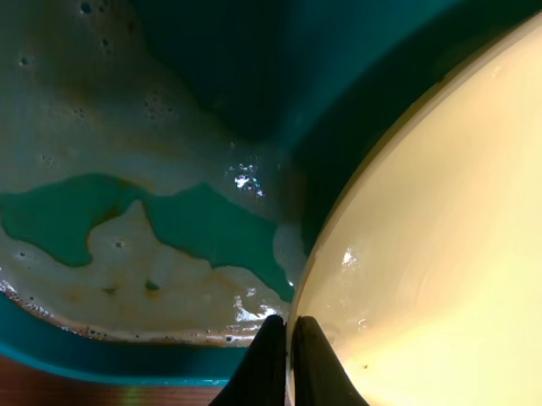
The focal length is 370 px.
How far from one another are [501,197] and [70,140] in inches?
4.63

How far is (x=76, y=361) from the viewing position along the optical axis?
0.455 feet

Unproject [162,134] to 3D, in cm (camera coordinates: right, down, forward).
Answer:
(-2.8, -1.8, 9.7)

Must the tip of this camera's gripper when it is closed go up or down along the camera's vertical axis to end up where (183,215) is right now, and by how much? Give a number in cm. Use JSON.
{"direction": "up", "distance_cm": 3.0}

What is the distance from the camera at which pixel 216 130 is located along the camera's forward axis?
0.10 metres

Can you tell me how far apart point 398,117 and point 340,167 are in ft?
0.07

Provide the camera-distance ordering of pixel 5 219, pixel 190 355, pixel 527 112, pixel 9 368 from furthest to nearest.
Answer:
pixel 9 368, pixel 190 355, pixel 5 219, pixel 527 112

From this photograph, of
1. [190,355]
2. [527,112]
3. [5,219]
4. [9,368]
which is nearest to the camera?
[527,112]

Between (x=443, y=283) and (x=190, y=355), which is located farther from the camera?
(x=190, y=355)

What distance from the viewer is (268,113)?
93 millimetres

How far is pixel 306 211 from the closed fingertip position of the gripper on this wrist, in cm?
3.6

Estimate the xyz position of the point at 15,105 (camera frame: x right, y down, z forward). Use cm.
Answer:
(-6.2, -2.4, 9.2)

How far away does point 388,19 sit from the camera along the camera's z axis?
82 millimetres

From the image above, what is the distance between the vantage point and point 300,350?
74 mm

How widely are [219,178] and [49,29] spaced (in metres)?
0.05

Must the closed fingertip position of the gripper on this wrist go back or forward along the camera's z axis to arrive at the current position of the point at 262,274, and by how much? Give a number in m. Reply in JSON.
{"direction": "forward", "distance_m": 0.031}

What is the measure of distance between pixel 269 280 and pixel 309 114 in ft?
0.20

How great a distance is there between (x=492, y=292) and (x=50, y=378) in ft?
0.62

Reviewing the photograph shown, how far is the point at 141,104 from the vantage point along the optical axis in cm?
9.2

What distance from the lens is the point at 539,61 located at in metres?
0.08

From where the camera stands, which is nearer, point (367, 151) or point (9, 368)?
point (367, 151)

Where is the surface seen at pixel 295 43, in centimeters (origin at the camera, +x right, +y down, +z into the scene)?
(0.6, -3.6, 8.3)

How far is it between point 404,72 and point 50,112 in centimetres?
8.9

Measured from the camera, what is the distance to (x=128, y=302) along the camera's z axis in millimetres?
133

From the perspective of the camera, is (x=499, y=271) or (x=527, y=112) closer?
(x=527, y=112)

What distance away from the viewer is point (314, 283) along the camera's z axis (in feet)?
0.35

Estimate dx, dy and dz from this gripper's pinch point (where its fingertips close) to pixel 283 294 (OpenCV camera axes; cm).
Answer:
(0.0, -0.1, 3.7)
